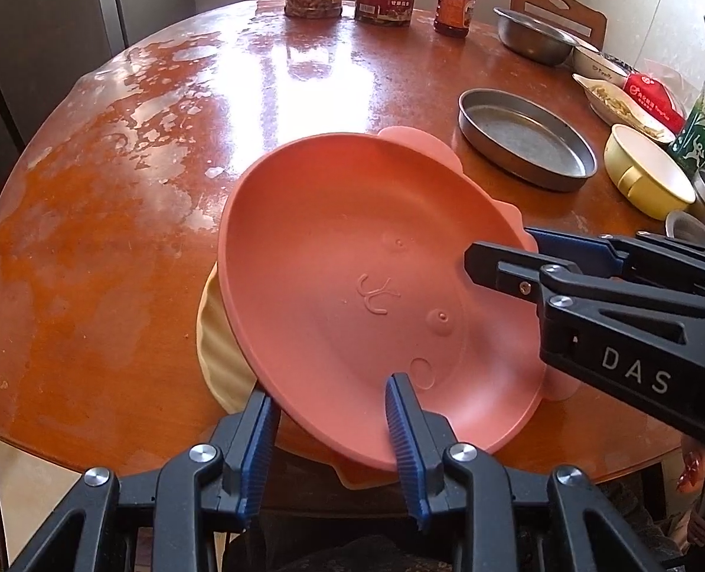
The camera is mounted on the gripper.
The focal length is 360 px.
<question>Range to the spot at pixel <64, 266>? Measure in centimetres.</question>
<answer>17.3 centimetres</answer>
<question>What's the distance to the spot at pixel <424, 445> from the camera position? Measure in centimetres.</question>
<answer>8.2 centimetres</answer>
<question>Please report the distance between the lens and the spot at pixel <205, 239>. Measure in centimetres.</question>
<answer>19.5 centimetres</answer>
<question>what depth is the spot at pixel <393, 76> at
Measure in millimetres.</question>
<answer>346 millimetres</answer>
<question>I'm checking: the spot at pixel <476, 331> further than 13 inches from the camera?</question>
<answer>no</answer>
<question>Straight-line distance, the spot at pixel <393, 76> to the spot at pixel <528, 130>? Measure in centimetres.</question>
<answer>15.4 centimetres</answer>
